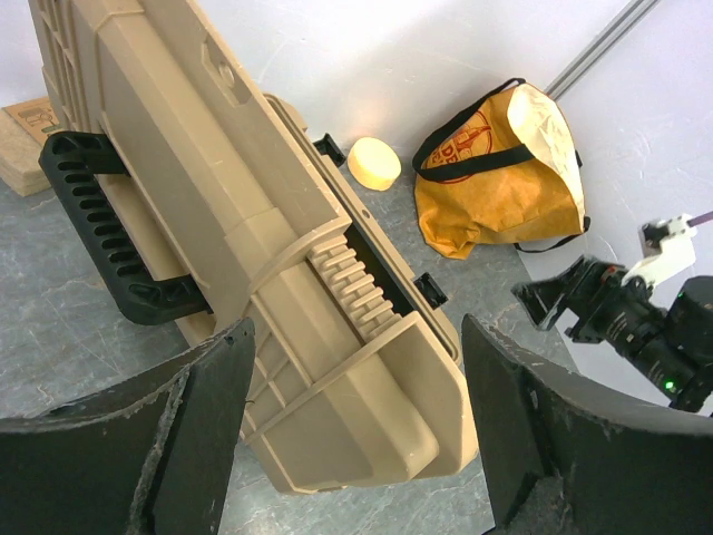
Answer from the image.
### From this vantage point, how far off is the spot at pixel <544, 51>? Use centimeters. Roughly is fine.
Roughly 86 cm.

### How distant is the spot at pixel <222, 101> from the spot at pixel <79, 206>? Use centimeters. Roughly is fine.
My estimate is 11 cm.

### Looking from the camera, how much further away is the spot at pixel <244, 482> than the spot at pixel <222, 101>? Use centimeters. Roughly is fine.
Approximately 28 cm.

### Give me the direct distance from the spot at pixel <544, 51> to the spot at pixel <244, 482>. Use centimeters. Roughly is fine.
About 92 cm.

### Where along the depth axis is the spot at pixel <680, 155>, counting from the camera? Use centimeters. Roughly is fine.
Its depth is about 78 cm.

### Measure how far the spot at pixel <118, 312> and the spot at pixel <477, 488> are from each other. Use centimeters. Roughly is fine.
That's roughly 56 cm.

